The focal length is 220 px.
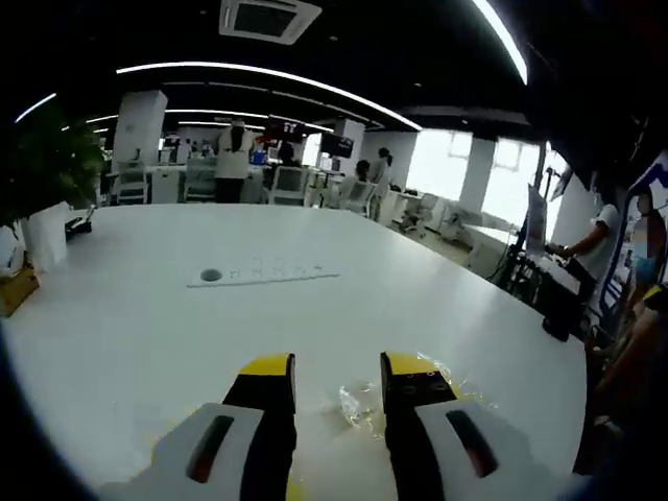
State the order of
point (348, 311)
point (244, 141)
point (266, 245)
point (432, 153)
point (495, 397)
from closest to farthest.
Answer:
1. point (495, 397)
2. point (348, 311)
3. point (266, 245)
4. point (244, 141)
5. point (432, 153)

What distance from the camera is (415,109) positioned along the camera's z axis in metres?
3.96

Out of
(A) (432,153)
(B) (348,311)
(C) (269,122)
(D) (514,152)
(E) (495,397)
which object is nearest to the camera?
(E) (495,397)

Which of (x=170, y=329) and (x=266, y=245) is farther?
(x=266, y=245)

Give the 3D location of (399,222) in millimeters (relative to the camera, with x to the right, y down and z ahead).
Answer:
(1390, -628, 4912)

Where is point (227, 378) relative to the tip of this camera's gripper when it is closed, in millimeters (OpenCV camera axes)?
(-111, 80, 52)

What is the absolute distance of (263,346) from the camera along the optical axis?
0.23 metres

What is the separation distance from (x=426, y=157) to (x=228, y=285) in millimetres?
5729

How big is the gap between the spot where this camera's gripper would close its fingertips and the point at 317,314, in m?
0.20

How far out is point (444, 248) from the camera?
12.662ft

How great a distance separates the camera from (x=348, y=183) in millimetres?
2815

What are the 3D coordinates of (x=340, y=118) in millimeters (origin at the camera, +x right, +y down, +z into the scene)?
(66, -4021, 5893)

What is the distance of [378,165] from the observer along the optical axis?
326.1 centimetres

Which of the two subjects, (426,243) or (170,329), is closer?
(170,329)

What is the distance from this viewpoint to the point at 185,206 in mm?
692

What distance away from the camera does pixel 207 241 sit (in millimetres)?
458

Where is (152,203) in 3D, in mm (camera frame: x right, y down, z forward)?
(-2332, -592, 1992)

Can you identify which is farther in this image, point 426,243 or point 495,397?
point 426,243

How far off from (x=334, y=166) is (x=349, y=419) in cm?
373.3

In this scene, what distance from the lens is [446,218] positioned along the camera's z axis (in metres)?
4.52

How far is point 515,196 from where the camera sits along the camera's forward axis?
10.678 ft

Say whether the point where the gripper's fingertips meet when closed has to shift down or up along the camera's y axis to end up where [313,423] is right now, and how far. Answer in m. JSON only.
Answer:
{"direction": "down", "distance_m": 0.107}

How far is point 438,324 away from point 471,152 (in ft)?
16.91

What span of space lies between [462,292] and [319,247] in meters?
0.38

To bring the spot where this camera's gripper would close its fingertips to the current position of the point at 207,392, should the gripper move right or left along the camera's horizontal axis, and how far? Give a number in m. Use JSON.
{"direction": "left", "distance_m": 0.124}

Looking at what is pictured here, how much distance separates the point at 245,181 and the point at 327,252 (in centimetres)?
247.4

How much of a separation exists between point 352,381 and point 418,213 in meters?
4.50
